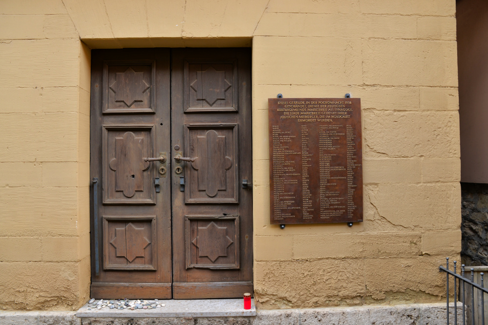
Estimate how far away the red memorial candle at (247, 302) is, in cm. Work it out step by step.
Opposite edges: (247, 292), (247, 309)
Actual size ≈ 16.3 cm
Apparent size = 309 - 292 = 17 px
Focal length ≈ 320 px
Depth = focal length · actual size / apparent size = 320 · 16.3 / 17 = 306.8 cm
